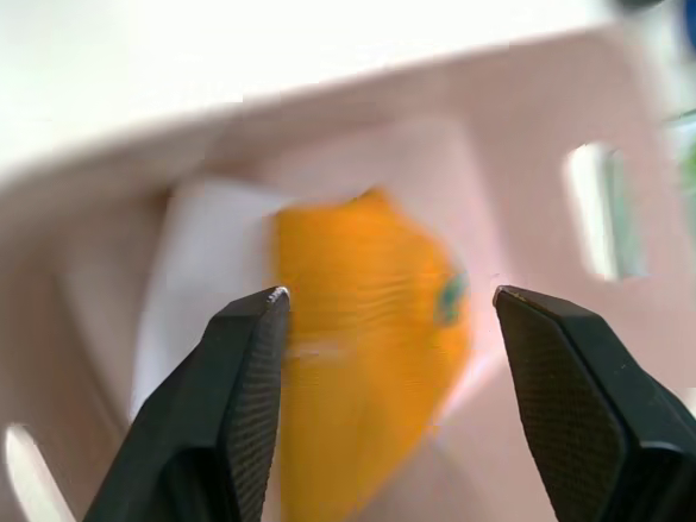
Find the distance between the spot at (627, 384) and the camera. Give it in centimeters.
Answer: 6.2 cm
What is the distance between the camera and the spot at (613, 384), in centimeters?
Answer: 6.2 cm
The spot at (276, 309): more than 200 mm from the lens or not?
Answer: no
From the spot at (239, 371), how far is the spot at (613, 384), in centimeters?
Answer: 5.2 cm
